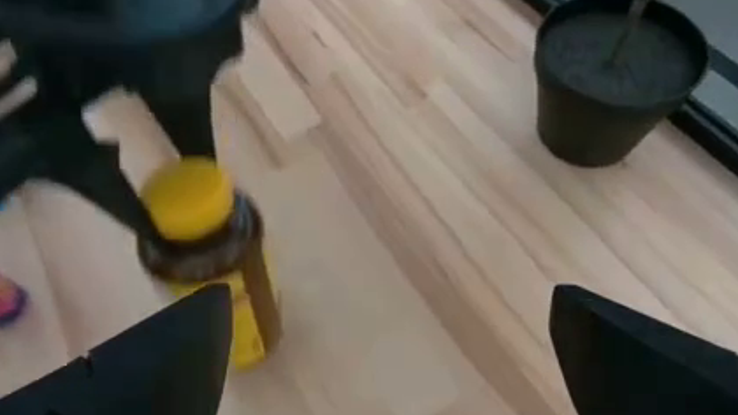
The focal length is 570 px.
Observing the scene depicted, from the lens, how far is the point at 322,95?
21.58 inches

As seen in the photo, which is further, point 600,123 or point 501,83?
point 501,83

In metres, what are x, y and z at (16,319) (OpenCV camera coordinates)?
(-0.281, 0.089, 0.439)

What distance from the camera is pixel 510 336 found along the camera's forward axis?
415mm

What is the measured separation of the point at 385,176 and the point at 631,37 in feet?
0.72

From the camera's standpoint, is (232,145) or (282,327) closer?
(282,327)

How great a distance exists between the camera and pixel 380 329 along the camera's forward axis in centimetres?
42.3

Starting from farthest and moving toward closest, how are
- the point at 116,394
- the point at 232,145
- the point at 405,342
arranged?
the point at 232,145 → the point at 405,342 → the point at 116,394

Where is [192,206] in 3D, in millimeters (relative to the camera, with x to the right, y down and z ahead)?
(-90, 0, 286)

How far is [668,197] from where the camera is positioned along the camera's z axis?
1.543 feet

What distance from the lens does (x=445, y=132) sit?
0.52 metres

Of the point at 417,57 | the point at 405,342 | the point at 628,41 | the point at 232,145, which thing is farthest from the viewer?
the point at 417,57

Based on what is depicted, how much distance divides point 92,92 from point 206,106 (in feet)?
0.23

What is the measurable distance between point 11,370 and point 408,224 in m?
0.33

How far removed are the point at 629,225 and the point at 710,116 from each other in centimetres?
12.4

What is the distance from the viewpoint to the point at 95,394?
62mm

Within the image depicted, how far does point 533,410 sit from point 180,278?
0.25 m

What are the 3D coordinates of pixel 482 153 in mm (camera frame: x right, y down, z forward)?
(98, -47, 503)

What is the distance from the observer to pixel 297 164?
506mm

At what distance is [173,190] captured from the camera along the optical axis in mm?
290

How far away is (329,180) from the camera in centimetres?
49.5

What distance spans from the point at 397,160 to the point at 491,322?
0.16m

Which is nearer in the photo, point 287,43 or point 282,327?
point 282,327
